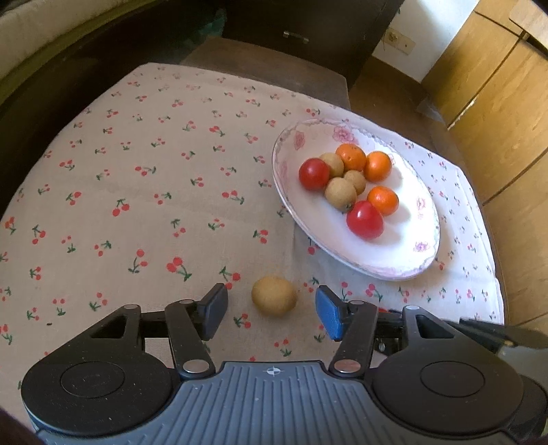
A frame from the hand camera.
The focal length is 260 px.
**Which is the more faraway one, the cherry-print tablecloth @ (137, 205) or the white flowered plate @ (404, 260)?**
the white flowered plate

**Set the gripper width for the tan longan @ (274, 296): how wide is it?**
3 centimeters

